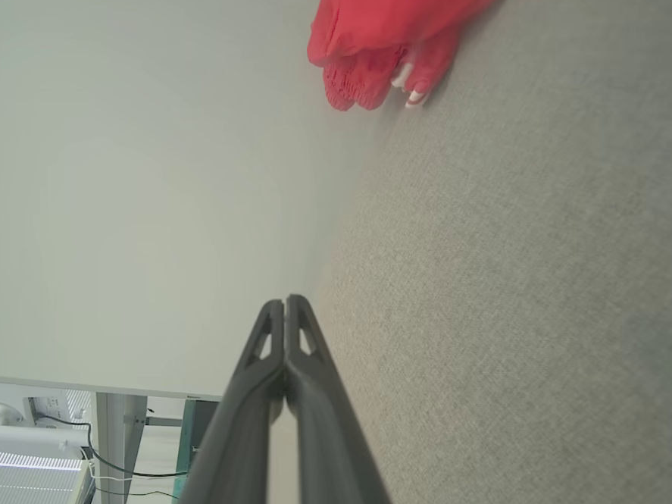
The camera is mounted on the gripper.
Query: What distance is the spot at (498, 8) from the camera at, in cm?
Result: 22.3 centimeters
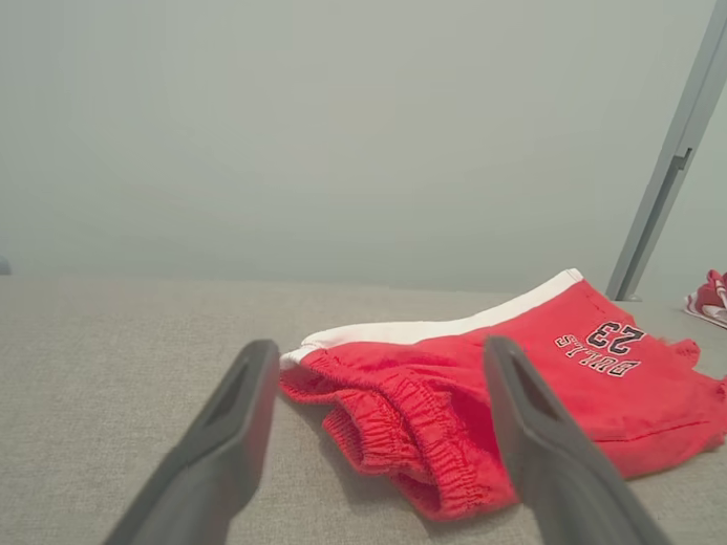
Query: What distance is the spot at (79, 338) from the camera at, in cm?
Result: 34.0 centimeters
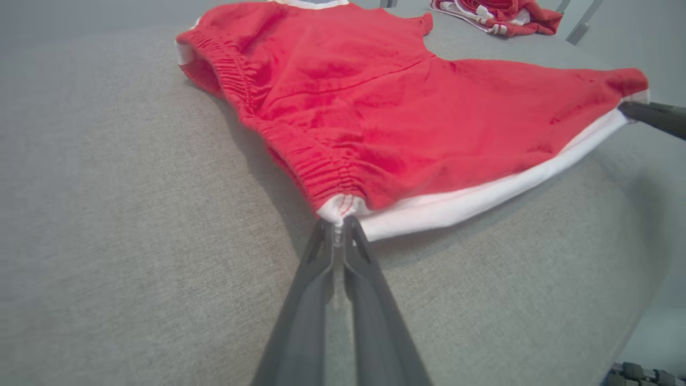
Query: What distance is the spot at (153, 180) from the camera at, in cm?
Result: 14.9 centimeters
